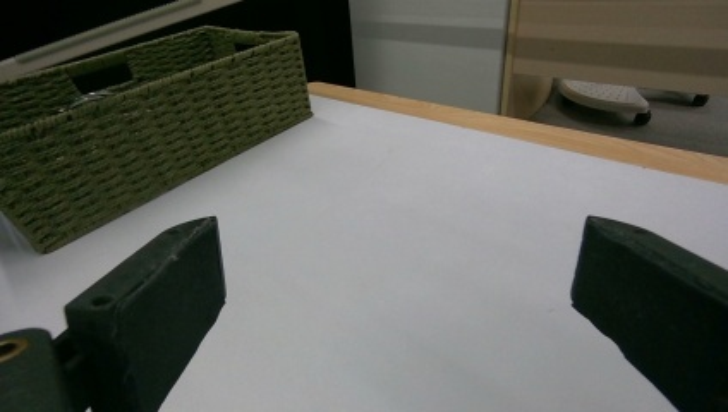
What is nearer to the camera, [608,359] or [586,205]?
[608,359]

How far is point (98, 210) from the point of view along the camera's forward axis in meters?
0.395

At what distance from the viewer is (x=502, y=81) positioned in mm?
1461

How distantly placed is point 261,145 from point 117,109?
0.584 feet

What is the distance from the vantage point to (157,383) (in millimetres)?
67

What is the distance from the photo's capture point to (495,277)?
0.927 ft

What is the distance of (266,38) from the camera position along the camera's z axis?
54.9cm

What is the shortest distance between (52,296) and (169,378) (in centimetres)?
34.7

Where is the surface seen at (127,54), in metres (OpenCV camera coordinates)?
(-0.368, -0.237, 0.579)

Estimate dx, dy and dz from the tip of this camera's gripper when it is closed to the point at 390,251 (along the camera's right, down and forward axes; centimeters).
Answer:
(1.4, 3.3, 20.6)

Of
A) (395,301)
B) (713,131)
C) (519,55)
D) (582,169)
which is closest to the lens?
(395,301)

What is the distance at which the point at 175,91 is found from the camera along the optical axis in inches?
16.41

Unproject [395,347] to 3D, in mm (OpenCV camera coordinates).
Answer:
(21, 94, 245)

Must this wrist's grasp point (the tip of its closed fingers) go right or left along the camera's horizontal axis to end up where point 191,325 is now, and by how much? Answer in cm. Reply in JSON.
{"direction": "left", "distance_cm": 4.5}

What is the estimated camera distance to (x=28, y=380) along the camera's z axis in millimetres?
49

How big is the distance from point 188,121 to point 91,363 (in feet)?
1.413

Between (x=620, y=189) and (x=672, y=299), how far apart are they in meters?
0.337

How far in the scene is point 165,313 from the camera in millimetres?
69

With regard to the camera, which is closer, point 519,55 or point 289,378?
point 289,378

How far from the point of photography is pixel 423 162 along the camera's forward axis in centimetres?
43.0

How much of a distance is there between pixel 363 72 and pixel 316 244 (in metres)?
1.625

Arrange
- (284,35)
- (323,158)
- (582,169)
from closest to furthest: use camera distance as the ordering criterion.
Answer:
(582,169)
(323,158)
(284,35)

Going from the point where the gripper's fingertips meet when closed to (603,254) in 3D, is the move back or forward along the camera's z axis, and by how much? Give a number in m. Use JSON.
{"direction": "back", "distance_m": 0.030}

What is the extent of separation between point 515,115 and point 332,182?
1.440 m

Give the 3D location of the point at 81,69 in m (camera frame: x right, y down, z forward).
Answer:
(-0.414, -0.200, 0.543)

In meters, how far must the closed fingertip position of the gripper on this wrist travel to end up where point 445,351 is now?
0.161
